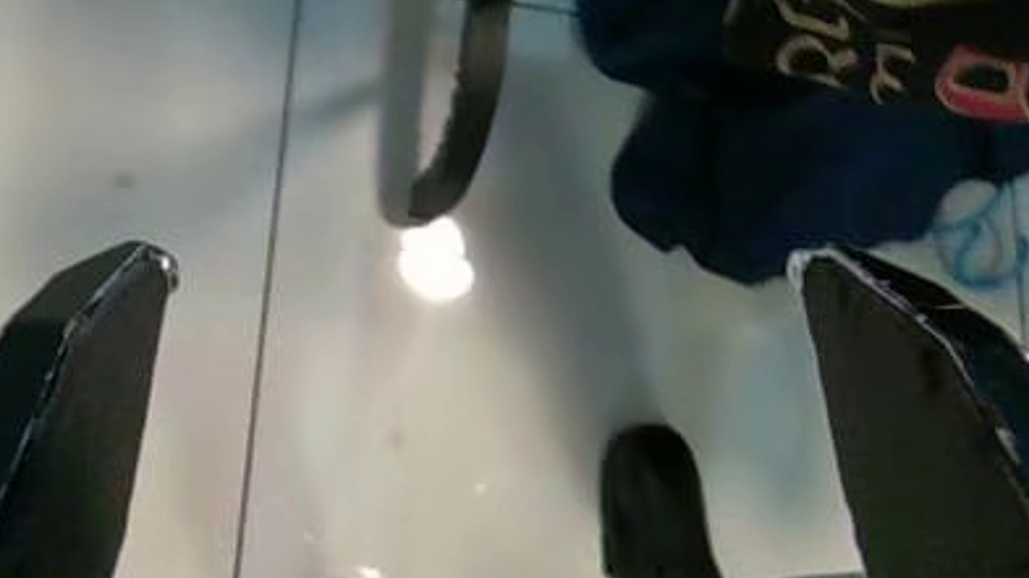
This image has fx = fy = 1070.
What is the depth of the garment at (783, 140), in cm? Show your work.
Actual span ≈ 28.4 cm
Edge pixels: (580, 0), (918, 234)
Apparent span = √((918 - 580)² + (234 - 0)²) = 411 px
Depth = focal length × actual span / apparent span = 1070 × 28.4 / 411 = 73.9 cm
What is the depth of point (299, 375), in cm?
62.5
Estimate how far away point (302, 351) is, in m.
0.63
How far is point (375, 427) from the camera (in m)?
0.63
